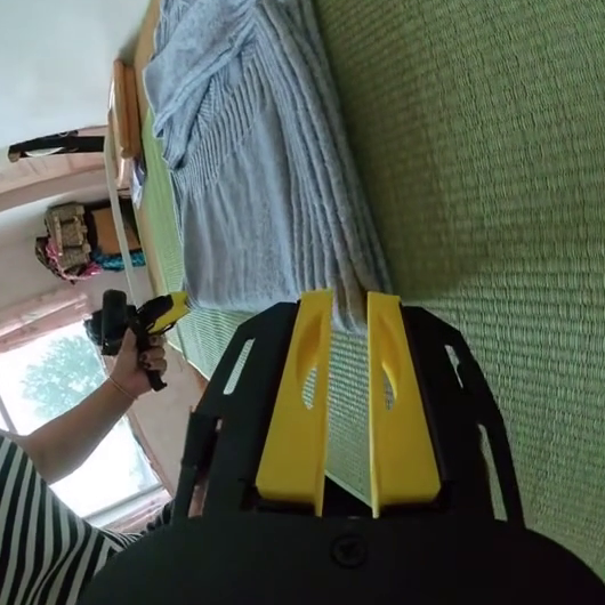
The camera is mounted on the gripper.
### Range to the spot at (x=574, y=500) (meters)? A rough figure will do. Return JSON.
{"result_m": 0.11}

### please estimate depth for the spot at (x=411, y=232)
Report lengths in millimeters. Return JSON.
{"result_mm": 159}

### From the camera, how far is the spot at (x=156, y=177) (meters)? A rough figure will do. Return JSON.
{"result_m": 0.67}

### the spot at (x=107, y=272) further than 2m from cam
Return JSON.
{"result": true}

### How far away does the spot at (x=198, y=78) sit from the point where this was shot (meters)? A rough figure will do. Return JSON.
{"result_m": 0.29}

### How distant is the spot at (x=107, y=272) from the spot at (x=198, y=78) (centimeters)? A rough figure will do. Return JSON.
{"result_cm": 277}

